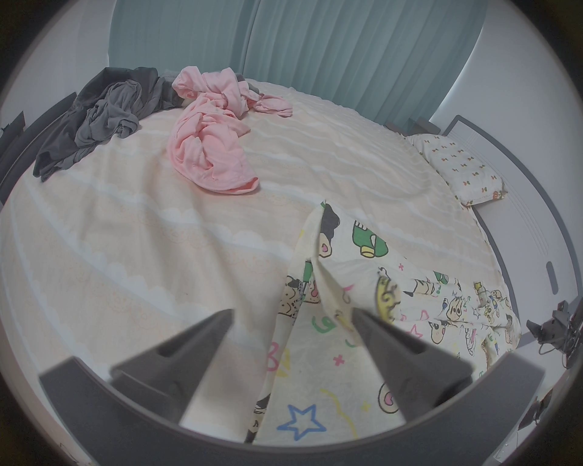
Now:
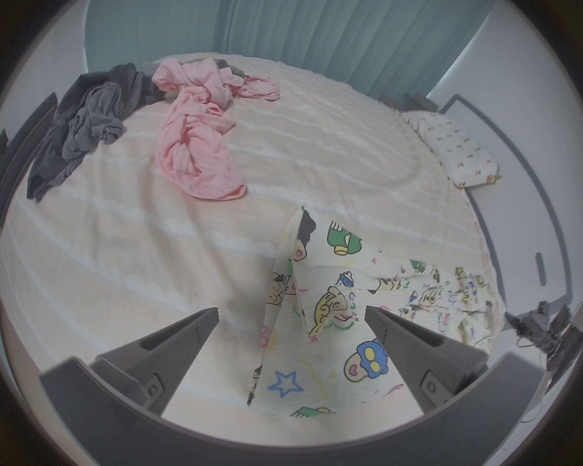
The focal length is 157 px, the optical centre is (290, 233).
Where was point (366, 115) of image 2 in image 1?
[373, 136]
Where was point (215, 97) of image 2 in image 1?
[232, 105]
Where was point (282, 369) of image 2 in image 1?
[297, 401]
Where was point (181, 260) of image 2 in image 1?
[175, 251]
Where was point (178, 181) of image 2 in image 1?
[187, 171]
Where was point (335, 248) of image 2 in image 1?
[361, 248]
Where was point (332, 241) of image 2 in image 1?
[357, 240]
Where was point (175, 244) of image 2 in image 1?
[172, 234]
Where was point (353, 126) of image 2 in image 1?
[363, 144]
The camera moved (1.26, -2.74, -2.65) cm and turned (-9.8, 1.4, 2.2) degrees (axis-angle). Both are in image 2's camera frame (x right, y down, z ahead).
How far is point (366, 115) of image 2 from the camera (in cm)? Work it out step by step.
Match in image 1: (373, 136)
Lens distortion: too large to triangulate
Estimated depth ≈ 49.6 cm
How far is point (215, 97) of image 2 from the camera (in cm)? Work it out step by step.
Match in image 1: (232, 105)
Lens distortion: too large to triangulate
Estimated depth ≈ 22.0 cm
